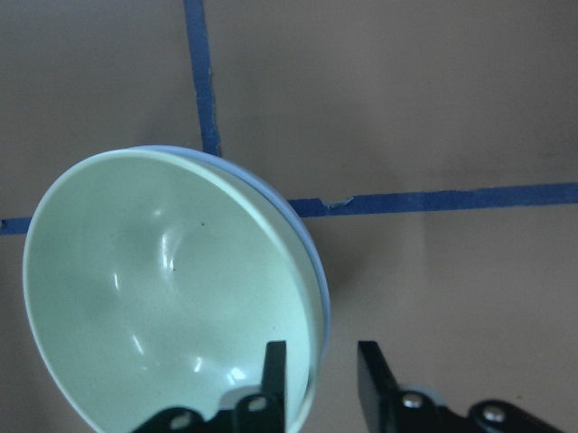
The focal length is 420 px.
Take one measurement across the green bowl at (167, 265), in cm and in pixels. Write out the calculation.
Physical size ≈ 13.3 cm
Edge pixels: (24, 289), (326, 289)
Size in pixels = 326 - 24 = 302 px
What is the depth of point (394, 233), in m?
0.210
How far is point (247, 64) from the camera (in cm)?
20.3
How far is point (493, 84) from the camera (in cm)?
18.7
